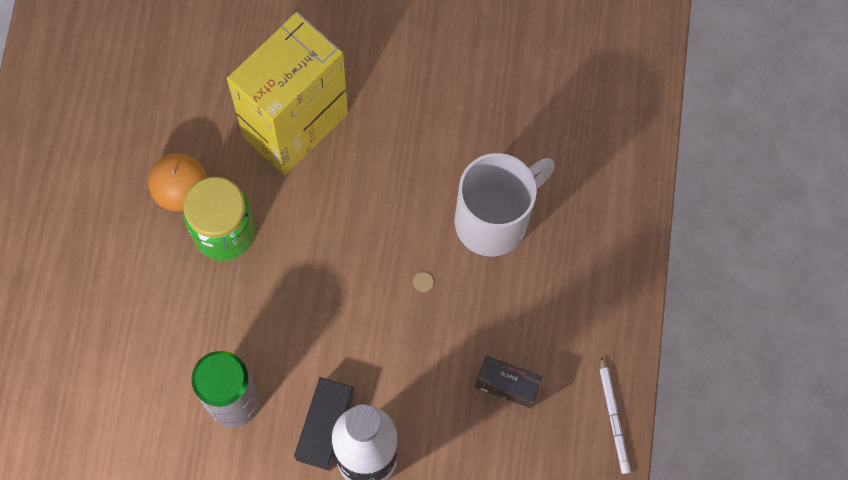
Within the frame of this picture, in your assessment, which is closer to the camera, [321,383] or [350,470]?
[350,470]

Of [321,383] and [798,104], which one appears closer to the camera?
[321,383]

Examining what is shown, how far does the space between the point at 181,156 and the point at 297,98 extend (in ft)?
0.571

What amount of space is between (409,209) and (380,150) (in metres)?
0.072

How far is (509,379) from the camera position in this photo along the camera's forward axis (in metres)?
1.549

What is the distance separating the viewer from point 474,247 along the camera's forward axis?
5.276 feet

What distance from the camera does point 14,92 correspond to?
65.46 inches

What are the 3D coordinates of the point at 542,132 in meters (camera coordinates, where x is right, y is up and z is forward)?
(0.126, 0.115, 1.662)

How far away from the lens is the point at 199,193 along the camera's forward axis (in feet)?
5.034

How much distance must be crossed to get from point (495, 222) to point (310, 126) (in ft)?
0.715

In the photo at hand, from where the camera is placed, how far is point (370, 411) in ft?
4.413

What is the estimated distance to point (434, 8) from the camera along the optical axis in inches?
66.87

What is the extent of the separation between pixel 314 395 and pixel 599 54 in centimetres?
48.6

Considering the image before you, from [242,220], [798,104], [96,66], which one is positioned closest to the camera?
[242,220]

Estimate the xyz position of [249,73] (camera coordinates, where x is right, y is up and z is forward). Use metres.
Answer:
(-0.167, 0.159, 1.490)

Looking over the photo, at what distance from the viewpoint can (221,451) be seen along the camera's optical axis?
1.564m

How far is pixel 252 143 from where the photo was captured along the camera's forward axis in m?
1.641
